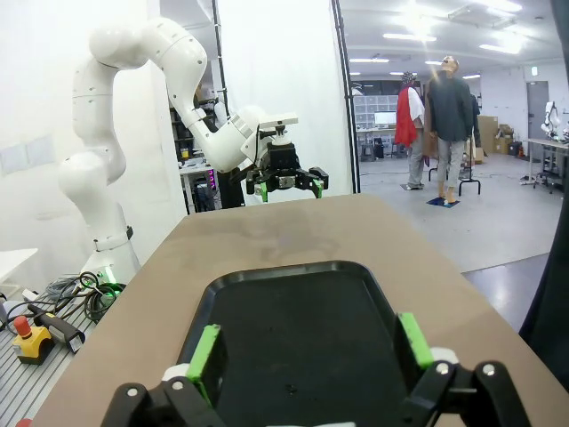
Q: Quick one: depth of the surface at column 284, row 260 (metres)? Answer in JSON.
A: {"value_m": 0.59}
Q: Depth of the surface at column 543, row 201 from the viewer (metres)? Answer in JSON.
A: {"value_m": 3.23}
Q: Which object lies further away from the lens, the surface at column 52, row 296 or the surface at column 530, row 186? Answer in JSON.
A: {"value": "surface at column 530, row 186"}
